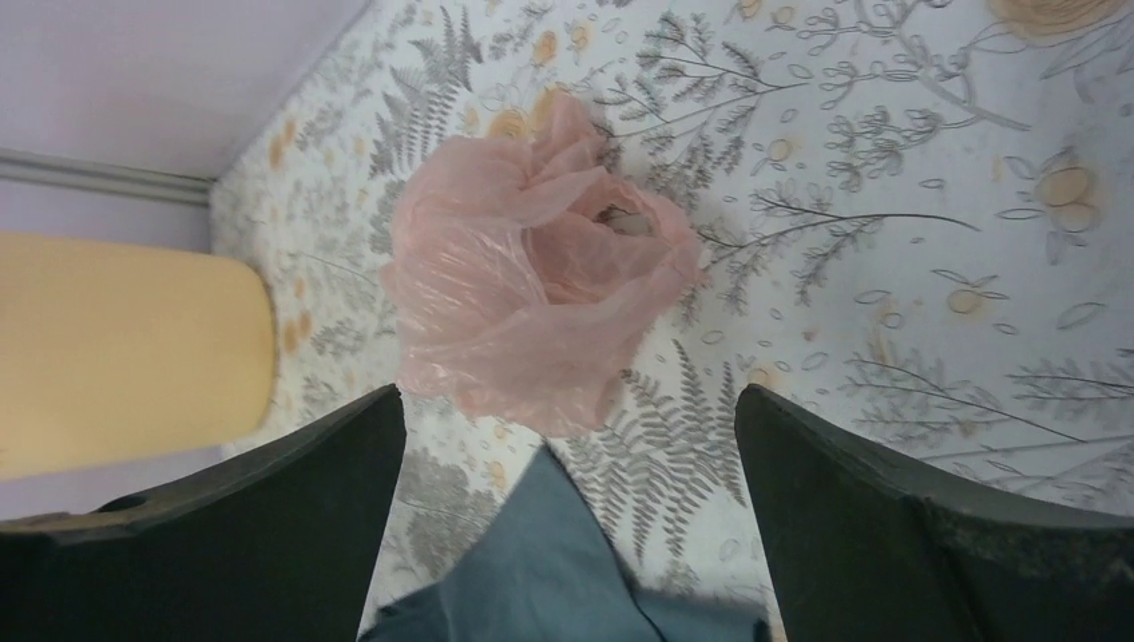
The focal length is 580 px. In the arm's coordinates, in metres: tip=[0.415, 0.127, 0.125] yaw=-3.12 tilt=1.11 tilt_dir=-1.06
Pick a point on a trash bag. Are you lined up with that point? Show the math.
Trash bag: pixel (530, 293)
Going straight down, the gripper lands at: (772, 379)
Offset right in the picture ≈ -0.036 m
Offset up in the picture ≈ 0.031 m
Picture right, in the arm's axes = (cos(yaw), sin(yaw)) = (cos(-3.12), sin(-3.12)) = (-1.000, -0.022)
Picture up, in the arm's axes = (-sin(yaw), cos(yaw)) = (0.022, -1.000)
Move = offset right · picture right + offset up · picture up = -0.036 · (-1.000, -0.022) + 0.031 · (0.022, -1.000) = (0.037, -0.030) m
Goal = tip + move = (0.415, 0.127) + (0.037, -0.030) = (0.452, 0.097) m
Distance to move = √(0.037² + (-0.030)²) = 0.048 m
Lined up (within 0.02 m)? 0.048 ≥ 0.02, so no
